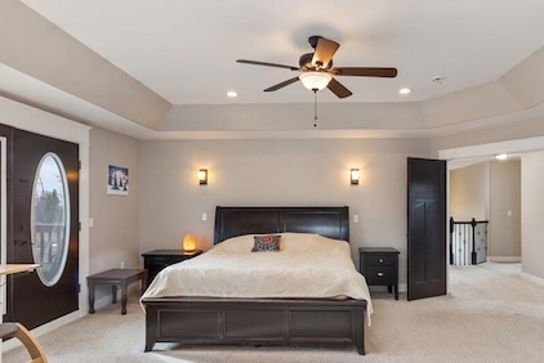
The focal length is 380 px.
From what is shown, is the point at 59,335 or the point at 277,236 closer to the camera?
the point at 59,335

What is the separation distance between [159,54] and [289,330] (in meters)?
3.07

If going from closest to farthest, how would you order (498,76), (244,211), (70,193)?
(498,76)
(70,193)
(244,211)

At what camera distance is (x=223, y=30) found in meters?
3.46

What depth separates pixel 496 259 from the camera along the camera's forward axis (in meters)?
8.84

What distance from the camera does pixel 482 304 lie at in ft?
16.5

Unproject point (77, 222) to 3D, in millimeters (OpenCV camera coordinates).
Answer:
(-2496, 552, 5153)

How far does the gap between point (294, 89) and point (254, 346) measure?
317 cm

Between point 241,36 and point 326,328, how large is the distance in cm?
287

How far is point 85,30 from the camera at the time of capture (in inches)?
141

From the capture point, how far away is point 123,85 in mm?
4727

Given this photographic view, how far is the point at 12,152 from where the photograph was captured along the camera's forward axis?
13.8 ft

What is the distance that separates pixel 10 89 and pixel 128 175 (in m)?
2.52

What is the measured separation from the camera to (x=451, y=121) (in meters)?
5.12

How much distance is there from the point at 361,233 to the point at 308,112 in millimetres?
2151

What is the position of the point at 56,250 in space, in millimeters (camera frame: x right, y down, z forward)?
(-2612, 865, 4840)

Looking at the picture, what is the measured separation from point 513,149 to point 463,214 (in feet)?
16.6

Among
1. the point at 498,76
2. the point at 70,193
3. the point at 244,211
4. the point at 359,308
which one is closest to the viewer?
the point at 359,308

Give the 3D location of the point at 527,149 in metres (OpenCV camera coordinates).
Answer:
(3.47, -0.43, 4.79)

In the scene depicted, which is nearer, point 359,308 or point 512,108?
point 359,308

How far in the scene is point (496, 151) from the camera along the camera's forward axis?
203 inches

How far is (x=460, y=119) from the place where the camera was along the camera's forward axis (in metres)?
5.01
